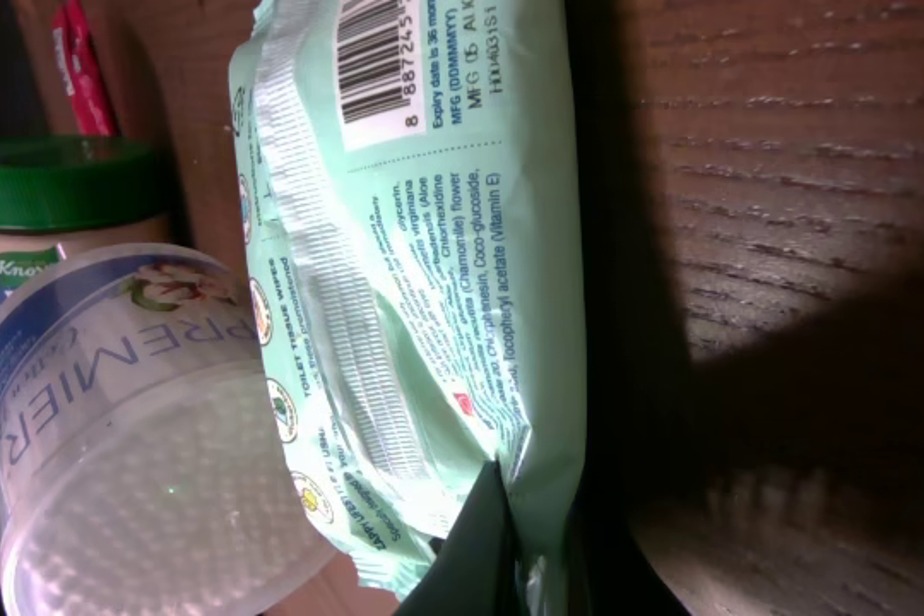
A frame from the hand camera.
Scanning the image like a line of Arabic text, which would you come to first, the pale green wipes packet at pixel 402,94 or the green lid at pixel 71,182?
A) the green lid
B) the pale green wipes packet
B

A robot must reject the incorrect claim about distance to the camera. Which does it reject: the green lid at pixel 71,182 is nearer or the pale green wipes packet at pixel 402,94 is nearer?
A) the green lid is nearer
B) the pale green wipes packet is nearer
A

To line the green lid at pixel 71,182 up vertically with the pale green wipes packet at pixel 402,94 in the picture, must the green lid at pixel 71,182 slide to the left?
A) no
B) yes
A

